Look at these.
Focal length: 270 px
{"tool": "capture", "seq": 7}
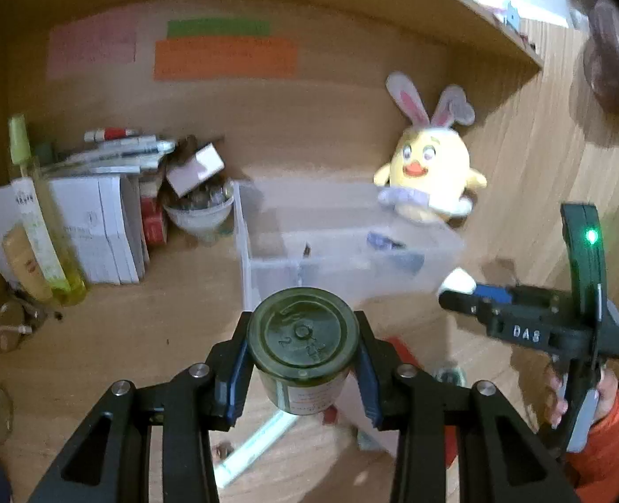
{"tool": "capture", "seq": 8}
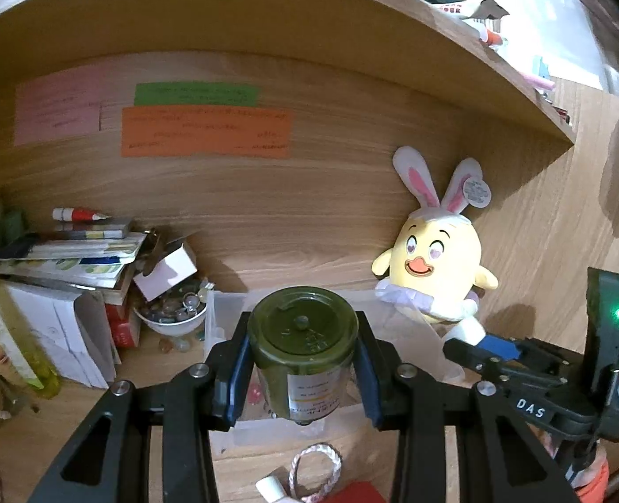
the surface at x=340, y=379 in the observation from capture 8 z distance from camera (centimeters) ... 10.3
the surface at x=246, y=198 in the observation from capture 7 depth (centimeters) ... 34.6
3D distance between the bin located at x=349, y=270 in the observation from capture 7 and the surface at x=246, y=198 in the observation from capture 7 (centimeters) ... 17.4
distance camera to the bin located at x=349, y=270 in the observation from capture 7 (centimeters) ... 25.7
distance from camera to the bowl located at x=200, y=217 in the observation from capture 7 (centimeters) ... 32.1
